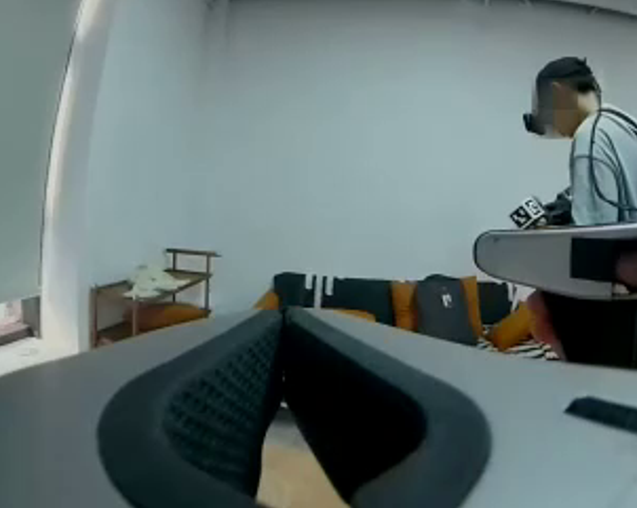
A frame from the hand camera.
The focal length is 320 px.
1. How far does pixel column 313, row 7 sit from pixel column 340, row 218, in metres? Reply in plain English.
Measured point to point, pixel column 340, row 218 and pixel column 313, row 7 are 1.73 m apart.
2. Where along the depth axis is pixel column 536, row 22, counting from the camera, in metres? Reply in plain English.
The distance from the camera to pixel column 536, row 22 comes out to 1.96 m.
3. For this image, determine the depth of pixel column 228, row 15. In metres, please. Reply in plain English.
The distance from the camera to pixel column 228, row 15 is 2.07 m.
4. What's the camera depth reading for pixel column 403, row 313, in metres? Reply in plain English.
Seen from the camera, pixel column 403, row 313 lies at a depth of 2.14 m.
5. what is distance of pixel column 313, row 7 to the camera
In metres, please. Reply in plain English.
The distance from the camera to pixel column 313, row 7 comes out to 2.04 m.
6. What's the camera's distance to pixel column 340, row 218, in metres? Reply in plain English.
The camera sees pixel column 340, row 218 at a depth of 2.33 m.
